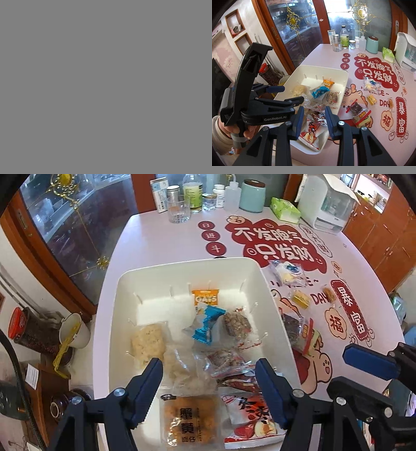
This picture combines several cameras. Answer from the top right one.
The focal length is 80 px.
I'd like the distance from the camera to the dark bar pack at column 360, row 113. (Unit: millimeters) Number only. 233
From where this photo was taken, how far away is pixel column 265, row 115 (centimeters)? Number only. 7.9
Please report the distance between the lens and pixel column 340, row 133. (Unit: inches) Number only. 2.7
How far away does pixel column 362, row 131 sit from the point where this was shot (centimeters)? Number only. 5.9
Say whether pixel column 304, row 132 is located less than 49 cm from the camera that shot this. Yes
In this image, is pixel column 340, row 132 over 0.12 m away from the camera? No
